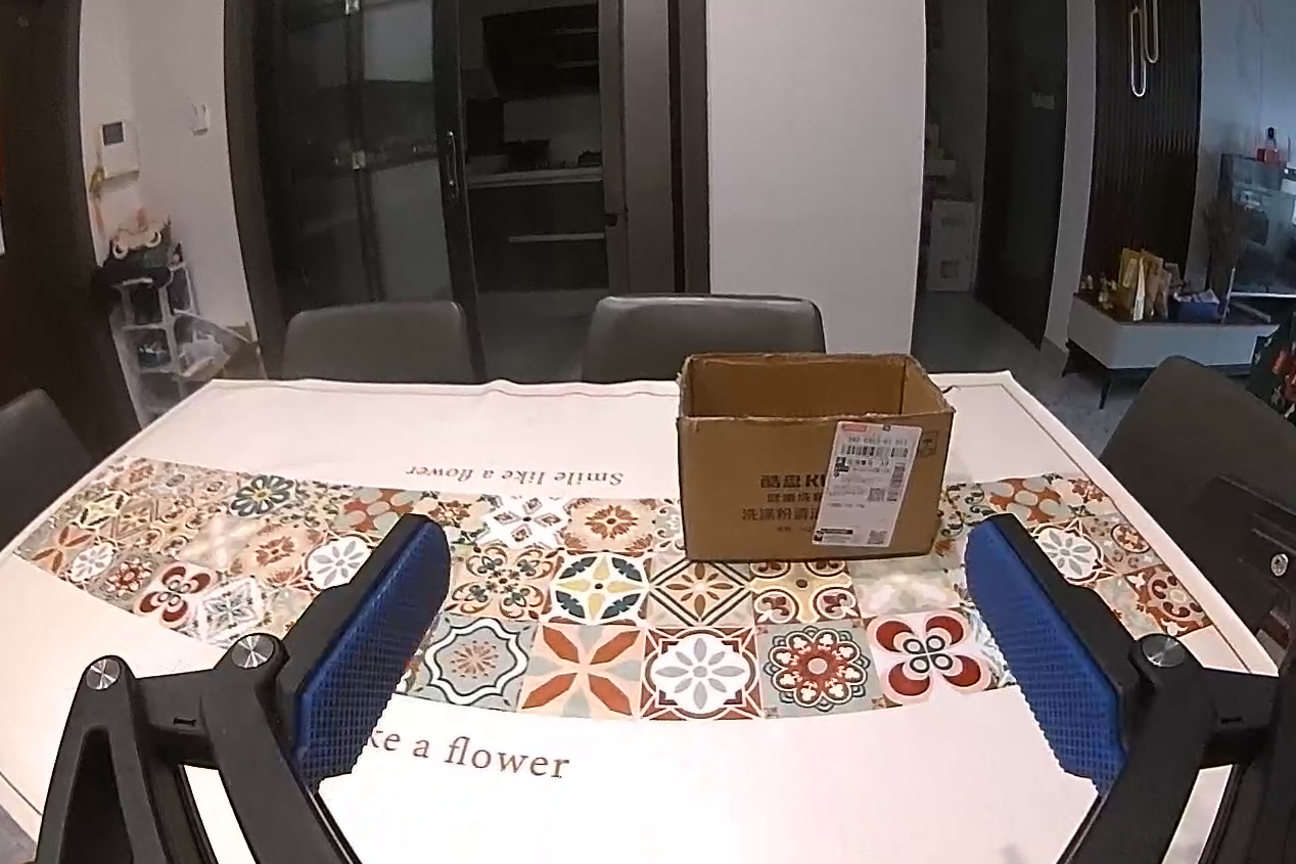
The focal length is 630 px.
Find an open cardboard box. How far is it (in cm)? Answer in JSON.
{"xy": [813, 459], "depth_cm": 50.6}
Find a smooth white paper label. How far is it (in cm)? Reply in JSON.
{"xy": [876, 495], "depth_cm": 51.8}
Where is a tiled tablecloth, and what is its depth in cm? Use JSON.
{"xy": [613, 669], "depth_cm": 43.2}
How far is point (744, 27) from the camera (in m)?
1.461
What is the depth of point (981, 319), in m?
3.295
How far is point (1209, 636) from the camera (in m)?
0.378
